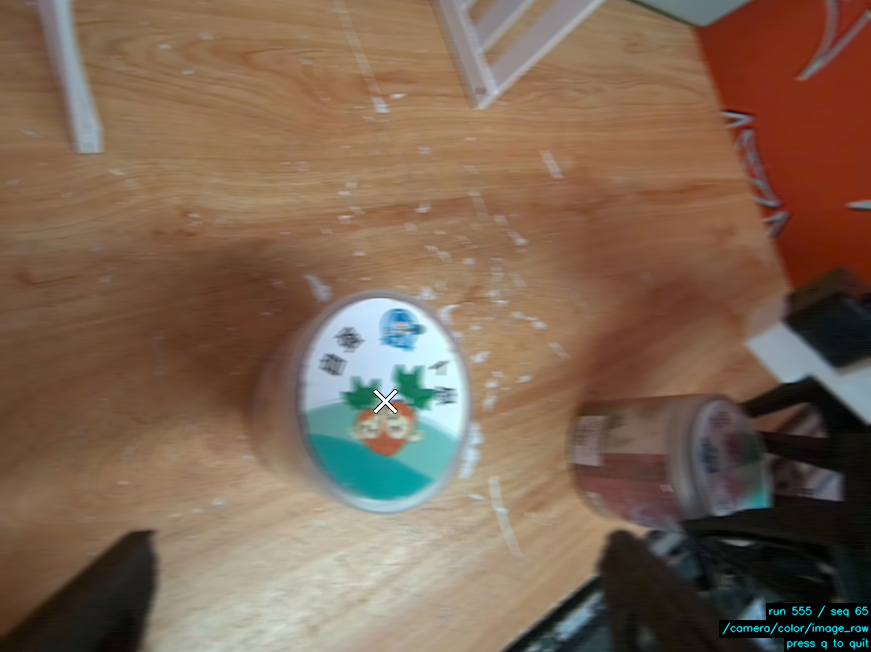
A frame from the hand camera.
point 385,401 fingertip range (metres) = 0.085
